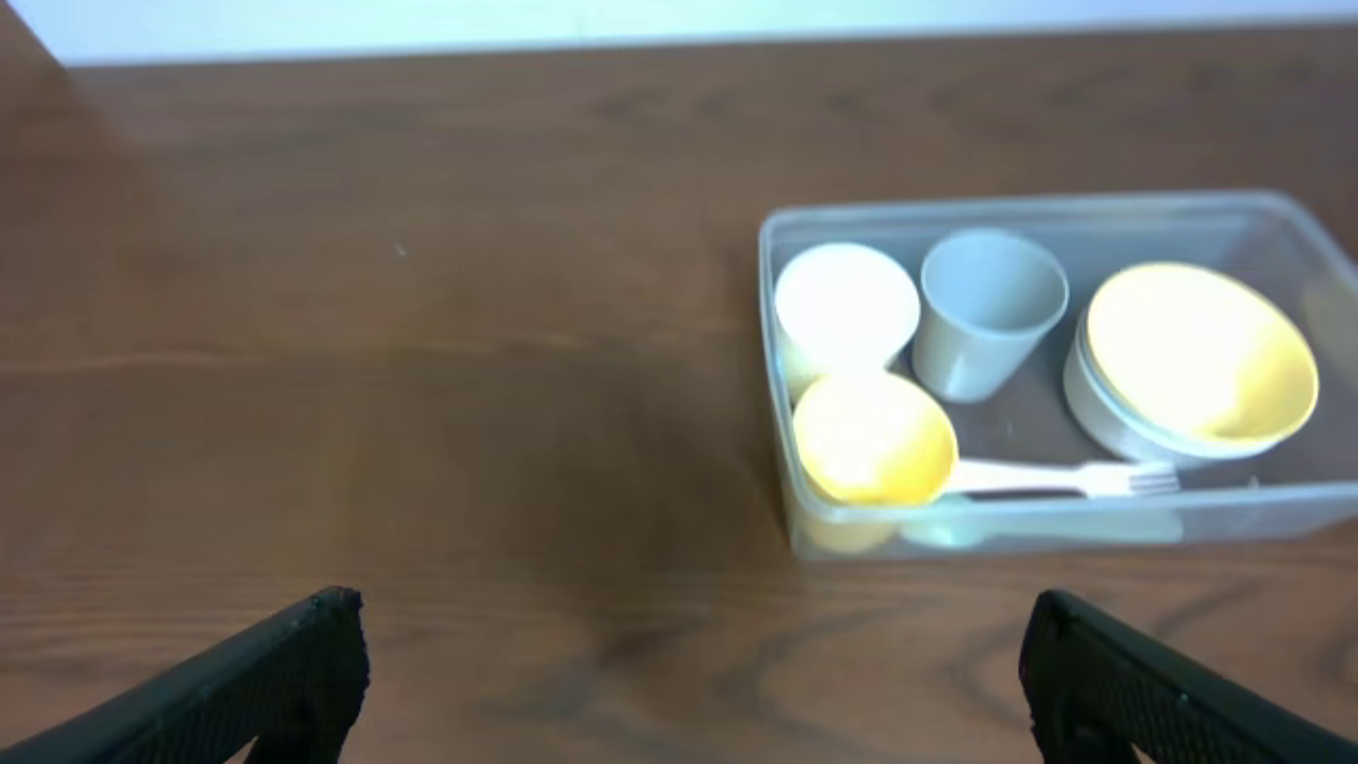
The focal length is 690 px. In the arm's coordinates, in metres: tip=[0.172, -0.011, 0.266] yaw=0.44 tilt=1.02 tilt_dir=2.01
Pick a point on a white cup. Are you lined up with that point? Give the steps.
White cup: at (845, 296)
Going straight down, the gripper lands at: (679, 760)
Error right in the picture ~ 0.087 m
Error up in the picture ~ 0.215 m
Picture right, in the arm's axes = (cos(yaw), sin(yaw)) = (cos(0.44), sin(0.44)) = (0.905, 0.426)
Picture up, in the arm's axes = (-sin(yaw), cos(yaw)) = (-0.426, 0.905)
Move = error right * picture right + error up * picture up = 0.087 * (0.905, 0.426) + 0.215 * (-0.426, 0.905) = (-0.013, 0.232) m
Goal = tip + move = (0.172, -0.011) + (-0.013, 0.232) = (0.159, 0.221) m
Distance to move = sqrt((-0.013)**2 + 0.232**2) = 0.232 m
Lined up (within 0.02 m)? 0.232 >= 0.02, so no
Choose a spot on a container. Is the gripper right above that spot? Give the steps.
Container: at (1276, 495)
Going straight down, the gripper lands at: (679, 760)
Error right in the picture ~ 0.270 m
Error up in the picture ~ 0.102 m
Picture right, in the arm's axes = (cos(yaw), sin(yaw)) = (cos(0.44), sin(0.44)) = (0.905, 0.426)
Picture up, in the arm's axes = (-sin(yaw), cos(yaw)) = (-0.426, 0.905)
Move = error right * picture right + error up * picture up = 0.270 * (0.905, 0.426) + 0.102 * (-0.426, 0.905) = (0.201, 0.207) m
Goal = tip + move = (0.172, -0.011) + (0.201, 0.207) = (0.373, 0.196) m
Distance to move = sqrt(0.201**2 + 0.207**2) = 0.289 m
Lined up (within 0.02 m)? 0.289 >= 0.02, so no
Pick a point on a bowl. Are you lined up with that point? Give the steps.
Bowl: at (1199, 359)
Going straight down, the gripper lands at: (679, 760)
Error right in the picture ~ 0.302 m
Error up in the picture ~ 0.204 m
Picture right, in the arm's axes = (cos(yaw), sin(yaw)) = (cos(0.44), sin(0.44)) = (0.905, 0.426)
Picture up, in the arm's axes = (-sin(yaw), cos(yaw)) = (-0.426, 0.905)
Move = error right * picture right + error up * picture up = 0.302 * (0.905, 0.426) + 0.204 * (-0.426, 0.905) = (0.186, 0.313) m
Goal = tip + move = (0.172, -0.011) + (0.186, 0.313) = (0.358, 0.302) m
Distance to move = sqrt(0.186**2 + 0.313**2) = 0.364 m
Lined up (within 0.02 m)? 0.364 >= 0.02, so no
